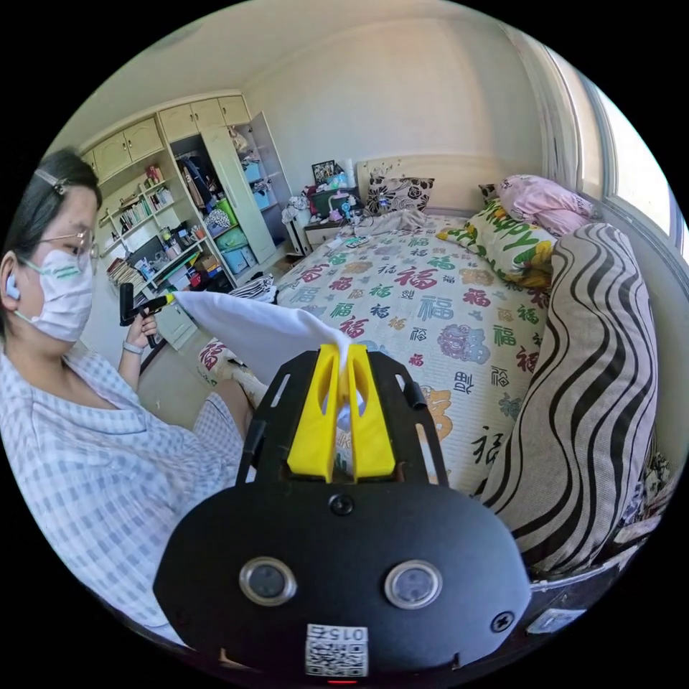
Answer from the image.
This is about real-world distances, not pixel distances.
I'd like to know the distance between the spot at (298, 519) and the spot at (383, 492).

24 mm or so.

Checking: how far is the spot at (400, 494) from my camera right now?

I'd estimate 46 mm.

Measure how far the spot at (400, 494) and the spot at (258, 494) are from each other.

40 mm

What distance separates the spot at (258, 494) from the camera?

It's about 45 mm away.

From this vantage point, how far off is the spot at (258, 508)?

About 42 mm.

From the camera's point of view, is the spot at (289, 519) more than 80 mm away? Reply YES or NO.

NO

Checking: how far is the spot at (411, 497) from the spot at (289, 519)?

roughly 33 mm

